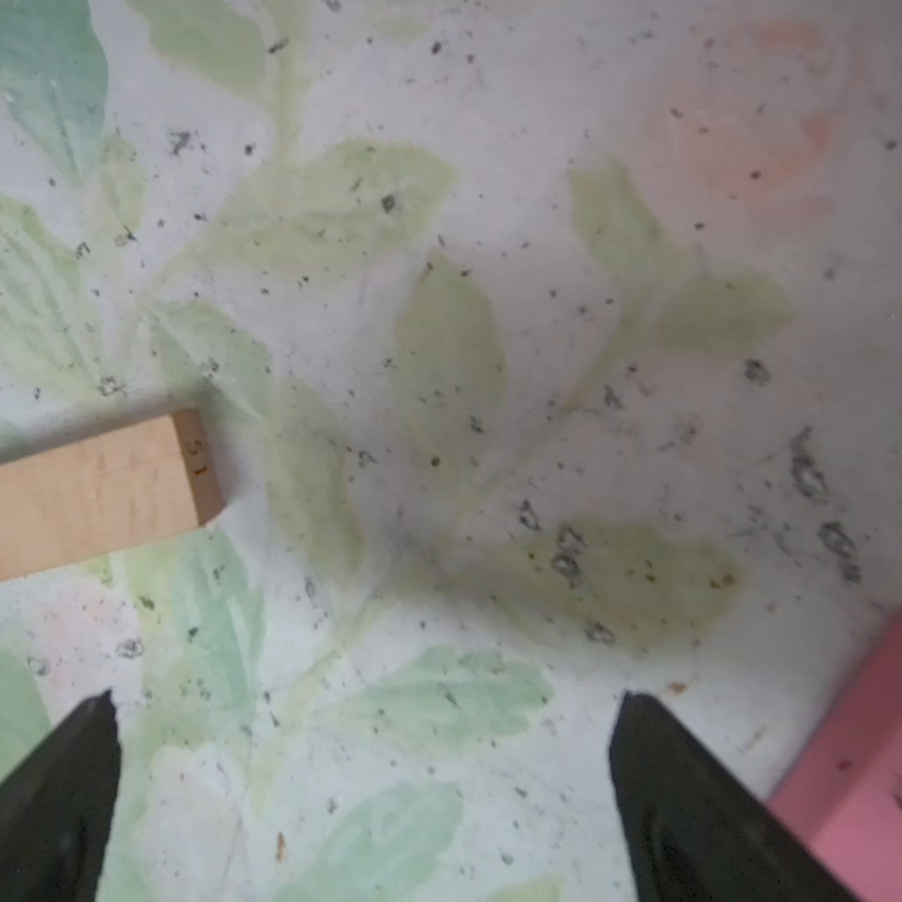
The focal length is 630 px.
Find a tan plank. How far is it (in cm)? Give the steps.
Pixel: (118, 490)
Edge pixels: (41, 453), (73, 561)
Size in pixels = √((73 - 41)² + (561 - 453)²) = 113 px
True size ≈ 2.4 cm
Depth = focal length × true size / size in pixels = 630 × 2.4 / 113 = 13.4 cm
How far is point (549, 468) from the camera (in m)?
0.14
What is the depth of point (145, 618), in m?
0.16
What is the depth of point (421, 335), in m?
0.14
